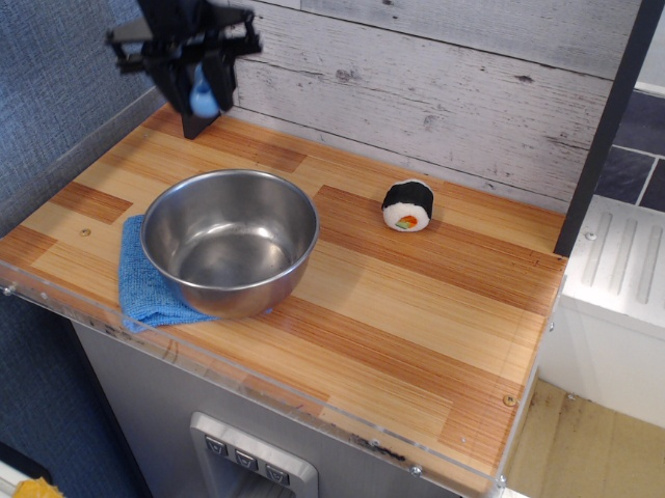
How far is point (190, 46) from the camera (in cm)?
42.5
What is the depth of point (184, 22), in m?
0.395
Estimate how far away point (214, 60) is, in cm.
41.5
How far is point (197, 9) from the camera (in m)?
0.413
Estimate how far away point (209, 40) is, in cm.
41.3
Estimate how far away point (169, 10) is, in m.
0.389
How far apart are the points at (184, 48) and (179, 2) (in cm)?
4.4
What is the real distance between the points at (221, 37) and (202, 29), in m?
0.017
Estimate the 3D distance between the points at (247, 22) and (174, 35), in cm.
4.8
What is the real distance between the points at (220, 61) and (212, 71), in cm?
1.0
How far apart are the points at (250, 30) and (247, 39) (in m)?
0.008
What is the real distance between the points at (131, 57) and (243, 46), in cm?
7.9
